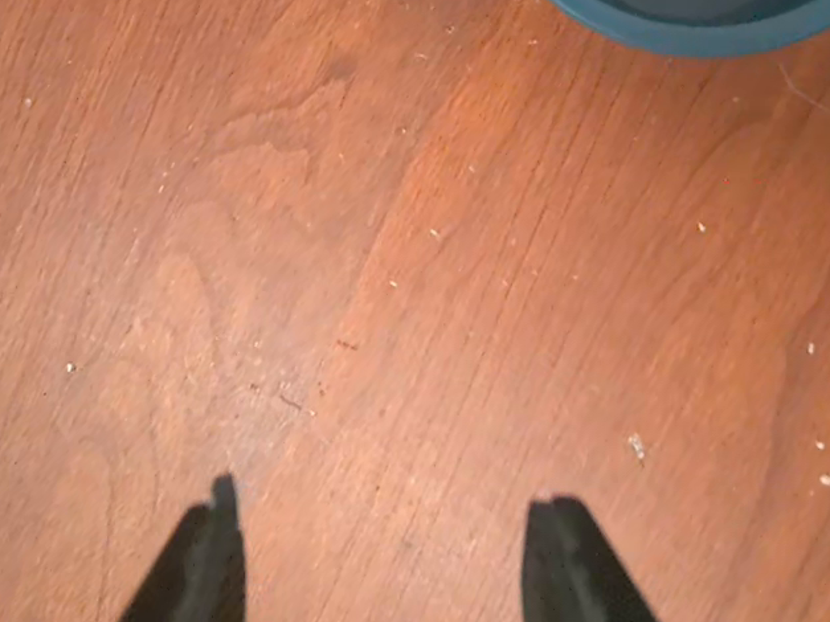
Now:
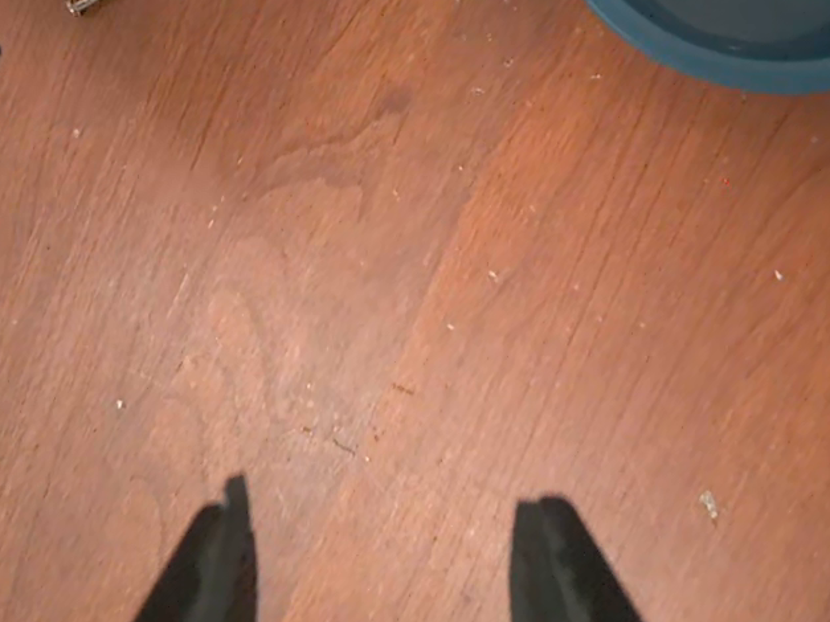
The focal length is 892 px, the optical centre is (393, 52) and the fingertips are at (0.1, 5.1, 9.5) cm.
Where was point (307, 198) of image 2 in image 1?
[255, 162]
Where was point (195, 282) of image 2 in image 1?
[145, 246]
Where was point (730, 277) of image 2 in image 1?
[656, 230]
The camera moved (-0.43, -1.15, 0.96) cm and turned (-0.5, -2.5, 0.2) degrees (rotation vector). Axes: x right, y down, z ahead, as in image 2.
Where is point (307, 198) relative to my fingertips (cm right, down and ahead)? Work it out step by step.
In image 1: (255, 162)
Lens distortion: small
Without the rotation = (255, 162) rotated by (0.5, 2.5, -0.2) degrees = (295, 154)
Shift in y = 154 - 198 = -44 px
Pixels from centre = 154 - 52 = 102 px
Depth = (focal length × move down - pixels from centre × move ahead) / shift = (892 × (-1.15) - 102 × 0.96) / (-44) = (-1025.8 - 97.92) / (-44) = -1123.72 / (-44) = 25.5 cm
Right of the camera ≈ -2.5 cm
Down from the camera ≈ 3.9 cm
Offset = (right, down, depth) - fingertips = (-2.5, 3.9, 25.5) - (0.1, 5.1, 9.5) = (-2.6, -1.2, 16.0) cm
Between the fingers? no
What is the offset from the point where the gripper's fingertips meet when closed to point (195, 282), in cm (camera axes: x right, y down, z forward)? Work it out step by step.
In image 1: (145, 246)
Lens distortion: small
Without the rotation = (145, 246) rotated by (0.5, 2.5, -0.2) degrees = (188, 237)
Shift in y = 237 - 282 = -45 px
Pixels from centre = 237 - 52 = 185 px
Depth = (focal length × move down - pixels from centre × move ahead) / shift = (892 × (-1.15) - 185 × 0.96) / (-45) = (-1025.8 - 177.6) / (-45) = -1203.4 / (-45) = 26.7 cm
Right of the camera ≈ -6.0 cm
Down from the camera ≈ 6.5 cm
Offset = (right, down, depth) - fingertips = (-6.0, 6.5, 26.7) - (0.1, 5.1, 9.5) = (-6.1, 1.4, 17.2) cm
Between the fingers? no
